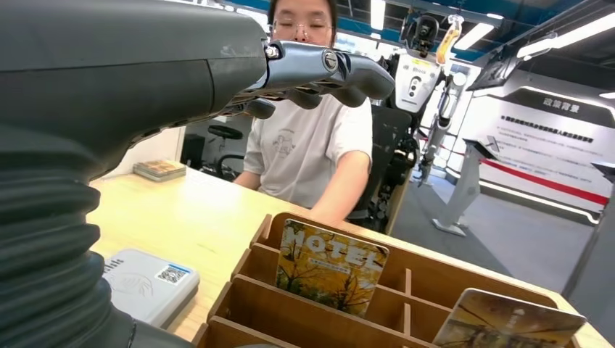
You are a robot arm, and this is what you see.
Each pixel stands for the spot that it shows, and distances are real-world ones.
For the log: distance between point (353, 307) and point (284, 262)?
4.6 cm
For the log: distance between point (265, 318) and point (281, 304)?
1.4 cm
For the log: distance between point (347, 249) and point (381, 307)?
5.5 cm
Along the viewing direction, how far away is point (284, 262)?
17.2 cm
